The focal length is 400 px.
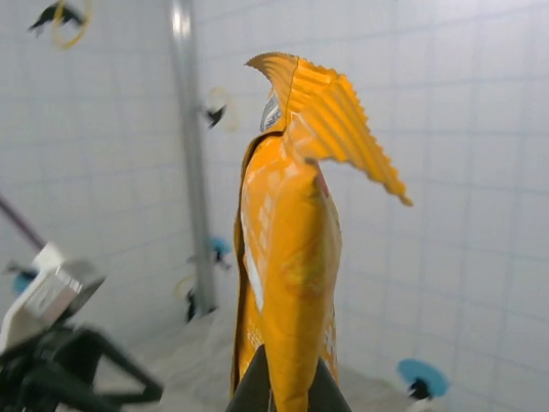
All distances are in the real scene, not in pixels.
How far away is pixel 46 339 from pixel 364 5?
0.608 m

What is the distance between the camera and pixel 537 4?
1.568 ft

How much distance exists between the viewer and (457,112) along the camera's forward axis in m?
0.562

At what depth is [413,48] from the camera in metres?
0.586

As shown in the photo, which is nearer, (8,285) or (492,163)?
(492,163)

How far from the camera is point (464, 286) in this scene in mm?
600

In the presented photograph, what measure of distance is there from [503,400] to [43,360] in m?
0.629

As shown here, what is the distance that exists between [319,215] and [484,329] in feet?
2.091

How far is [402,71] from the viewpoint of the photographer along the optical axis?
605mm

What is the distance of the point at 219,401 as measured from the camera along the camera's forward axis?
685mm

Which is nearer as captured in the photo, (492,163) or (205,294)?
(492,163)

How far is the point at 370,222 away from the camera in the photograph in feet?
2.271

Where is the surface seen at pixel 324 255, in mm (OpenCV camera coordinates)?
(8, 8, 68)

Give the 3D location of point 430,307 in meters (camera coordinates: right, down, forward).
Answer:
(0.255, 0.167, 0.645)

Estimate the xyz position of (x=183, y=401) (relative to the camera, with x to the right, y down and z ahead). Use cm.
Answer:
(-15.8, 34.1, 68.6)

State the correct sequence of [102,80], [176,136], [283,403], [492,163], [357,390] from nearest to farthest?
[283,403] → [492,163] → [357,390] → [102,80] → [176,136]

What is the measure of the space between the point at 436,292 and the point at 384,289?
93 mm

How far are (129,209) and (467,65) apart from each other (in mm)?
696

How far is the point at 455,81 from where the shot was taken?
1.825 feet

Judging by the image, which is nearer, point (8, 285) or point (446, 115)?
point (446, 115)

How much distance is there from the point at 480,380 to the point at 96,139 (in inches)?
32.02

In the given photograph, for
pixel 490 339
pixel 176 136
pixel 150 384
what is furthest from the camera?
pixel 176 136

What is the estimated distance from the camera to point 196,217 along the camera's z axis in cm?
99.0
